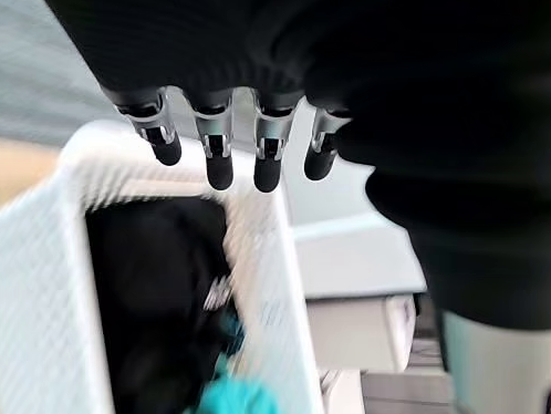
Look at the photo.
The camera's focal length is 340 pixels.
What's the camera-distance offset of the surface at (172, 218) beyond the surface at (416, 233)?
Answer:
21.7 centimetres
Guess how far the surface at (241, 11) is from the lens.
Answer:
6.0 centimetres
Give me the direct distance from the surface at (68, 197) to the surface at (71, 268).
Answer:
3.8 centimetres
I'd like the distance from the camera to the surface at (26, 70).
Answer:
64.4 centimetres
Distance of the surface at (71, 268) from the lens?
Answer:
17.5 centimetres
